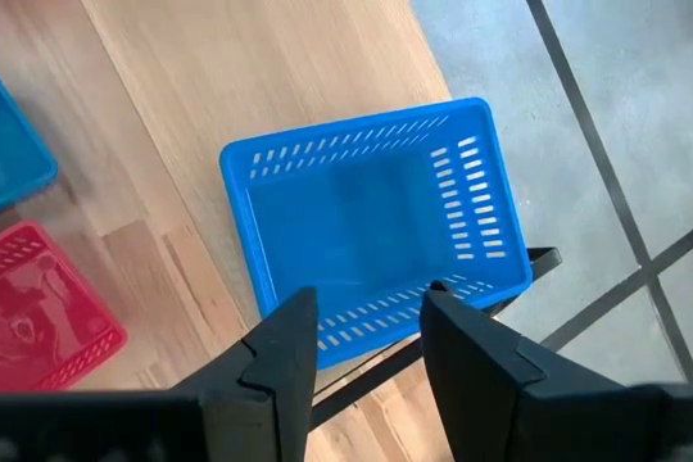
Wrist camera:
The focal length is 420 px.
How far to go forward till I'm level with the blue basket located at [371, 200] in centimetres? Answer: 16.4 centimetres
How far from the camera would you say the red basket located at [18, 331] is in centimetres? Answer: 33.0 centimetres
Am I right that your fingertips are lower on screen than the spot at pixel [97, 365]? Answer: no
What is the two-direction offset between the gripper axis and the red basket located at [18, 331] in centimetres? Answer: left by 26.2 centimetres, then down by 13.5 centimetres
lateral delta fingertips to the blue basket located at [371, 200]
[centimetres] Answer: right by 1.5 centimetres
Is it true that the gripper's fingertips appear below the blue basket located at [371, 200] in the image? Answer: yes
